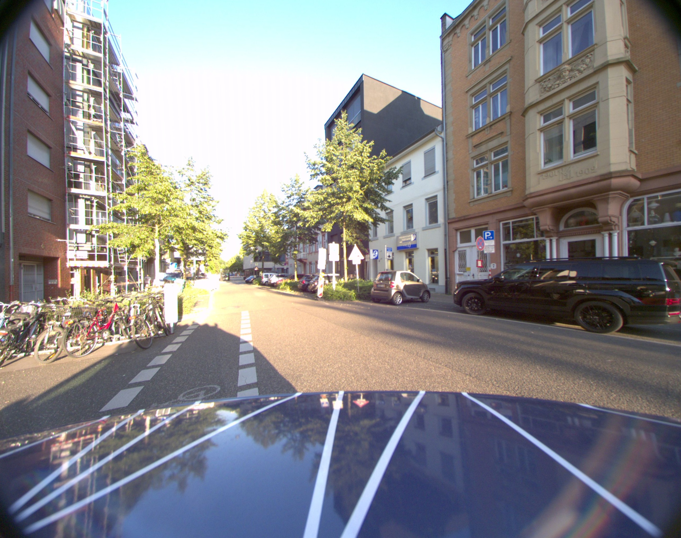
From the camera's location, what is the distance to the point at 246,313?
1002 centimetres

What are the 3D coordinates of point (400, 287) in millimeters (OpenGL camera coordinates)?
(2600, -701, -10602)

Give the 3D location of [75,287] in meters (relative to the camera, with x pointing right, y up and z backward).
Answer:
(-16.73, -1.02, -15.02)

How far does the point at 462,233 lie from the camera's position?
1475 centimetres

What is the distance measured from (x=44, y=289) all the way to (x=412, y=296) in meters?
19.3

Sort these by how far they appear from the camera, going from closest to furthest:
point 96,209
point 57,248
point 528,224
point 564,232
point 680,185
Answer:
point 680,185, point 564,232, point 528,224, point 57,248, point 96,209

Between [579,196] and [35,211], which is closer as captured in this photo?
[579,196]

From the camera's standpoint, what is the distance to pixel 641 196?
26.2 feet

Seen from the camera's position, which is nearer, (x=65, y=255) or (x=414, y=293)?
(x=414, y=293)

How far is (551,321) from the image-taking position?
6247 mm

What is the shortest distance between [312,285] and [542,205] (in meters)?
13.1

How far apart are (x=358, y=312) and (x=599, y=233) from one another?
9.30m

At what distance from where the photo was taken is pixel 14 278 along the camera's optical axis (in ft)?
32.9

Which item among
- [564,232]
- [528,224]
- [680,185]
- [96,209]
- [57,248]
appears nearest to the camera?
[680,185]

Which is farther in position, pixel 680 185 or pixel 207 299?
pixel 207 299

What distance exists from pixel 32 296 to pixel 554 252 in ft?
80.1

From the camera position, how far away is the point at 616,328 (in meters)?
5.17

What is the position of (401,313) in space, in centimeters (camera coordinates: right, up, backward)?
(227, -159, -910)

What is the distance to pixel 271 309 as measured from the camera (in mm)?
10900

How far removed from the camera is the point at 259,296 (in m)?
17.4

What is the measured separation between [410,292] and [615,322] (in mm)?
6346

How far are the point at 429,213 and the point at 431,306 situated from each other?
7.91m

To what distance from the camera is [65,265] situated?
537 inches
